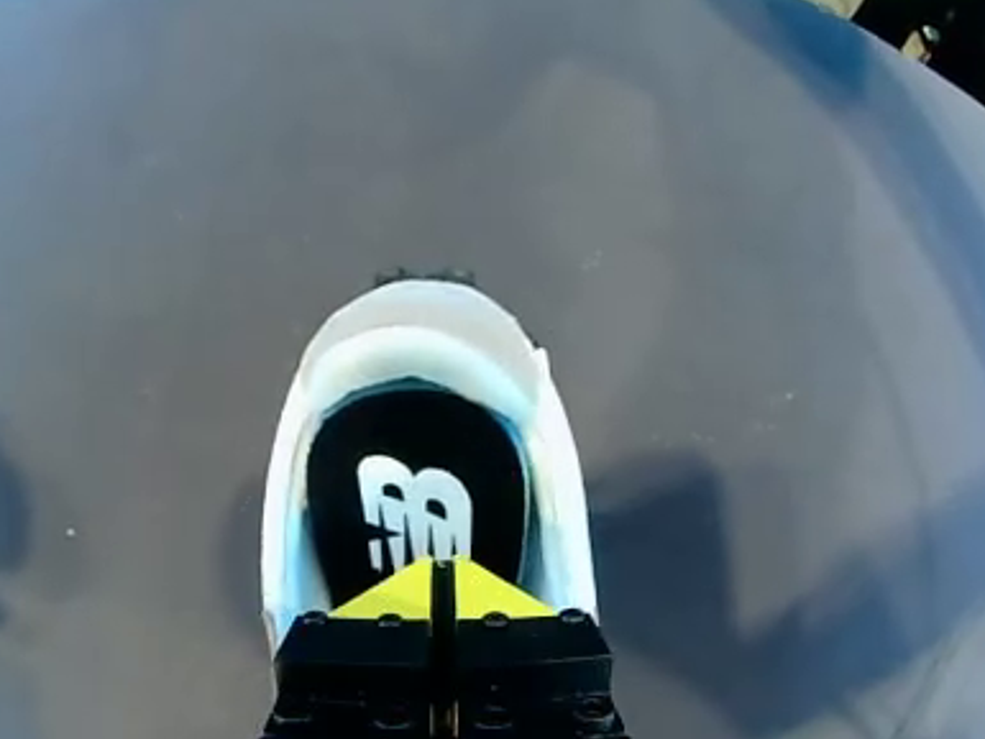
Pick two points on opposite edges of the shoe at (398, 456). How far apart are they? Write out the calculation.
Real size: about 7.4 cm
Edge pixels: (268, 469), (571, 440)
Size in the image = sqrt((571 - 268)^2 + (469 - 440)^2) = 304 px
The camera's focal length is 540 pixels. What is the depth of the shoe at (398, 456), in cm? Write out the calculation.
Depth = focal length * real size / size in the image = 540 * 7.4 / 304 = 13.1 cm
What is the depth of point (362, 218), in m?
0.232
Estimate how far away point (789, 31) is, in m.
0.251
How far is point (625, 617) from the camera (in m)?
0.208
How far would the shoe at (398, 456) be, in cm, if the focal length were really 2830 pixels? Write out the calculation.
Depth = focal length * real size / size in the image = 2830 * 7.4 / 304 = 68.9 cm
